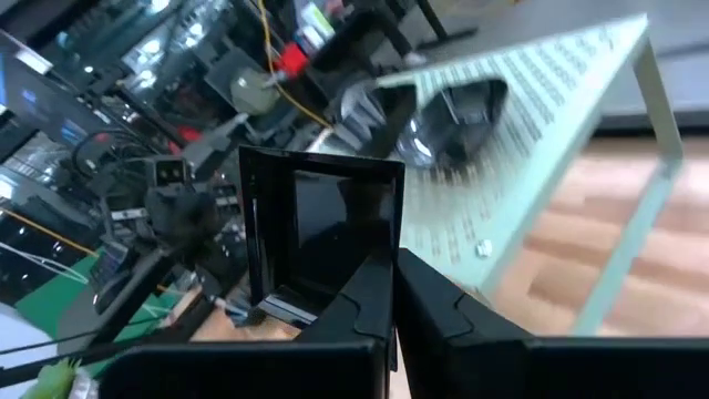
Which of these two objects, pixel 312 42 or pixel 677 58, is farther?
pixel 312 42

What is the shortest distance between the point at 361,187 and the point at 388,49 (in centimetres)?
385.3

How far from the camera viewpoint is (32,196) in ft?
8.738

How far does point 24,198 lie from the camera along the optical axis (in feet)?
8.710

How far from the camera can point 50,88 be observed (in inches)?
43.96

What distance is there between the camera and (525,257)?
335 mm

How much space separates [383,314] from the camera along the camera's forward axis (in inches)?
2.62

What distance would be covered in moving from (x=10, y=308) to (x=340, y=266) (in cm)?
376.5

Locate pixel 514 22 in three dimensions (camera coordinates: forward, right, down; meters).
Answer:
(2.695, 1.150, -1.329)

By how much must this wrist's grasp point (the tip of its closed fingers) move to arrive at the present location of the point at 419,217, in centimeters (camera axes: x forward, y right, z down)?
(14.1, 2.9, -0.6)

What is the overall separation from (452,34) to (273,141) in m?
2.003

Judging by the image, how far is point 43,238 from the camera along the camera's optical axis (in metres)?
2.802

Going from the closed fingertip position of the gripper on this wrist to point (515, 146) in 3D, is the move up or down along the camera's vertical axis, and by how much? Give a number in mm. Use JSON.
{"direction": "up", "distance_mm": 53}

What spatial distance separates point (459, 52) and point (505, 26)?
39.0 centimetres

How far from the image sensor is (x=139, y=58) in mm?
3304

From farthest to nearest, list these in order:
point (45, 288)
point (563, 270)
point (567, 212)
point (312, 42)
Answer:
point (45, 288)
point (312, 42)
point (567, 212)
point (563, 270)

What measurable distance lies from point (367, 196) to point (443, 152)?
0.159 meters

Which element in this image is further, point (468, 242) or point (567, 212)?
point (567, 212)

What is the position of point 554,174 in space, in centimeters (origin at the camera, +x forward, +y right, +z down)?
(20.2, 10.8, -1.4)

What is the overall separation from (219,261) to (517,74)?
0.607 metres

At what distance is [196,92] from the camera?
11.639 ft

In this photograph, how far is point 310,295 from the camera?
0.130 meters

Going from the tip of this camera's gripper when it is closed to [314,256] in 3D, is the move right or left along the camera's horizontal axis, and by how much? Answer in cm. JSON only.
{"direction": "left", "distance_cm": 2.7}

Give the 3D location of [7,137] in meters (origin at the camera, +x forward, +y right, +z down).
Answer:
(2.470, -2.449, -0.424)

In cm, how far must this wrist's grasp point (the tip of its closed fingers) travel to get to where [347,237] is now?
2.0

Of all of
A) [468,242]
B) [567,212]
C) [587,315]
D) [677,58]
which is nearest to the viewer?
[468,242]

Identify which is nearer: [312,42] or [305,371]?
[305,371]
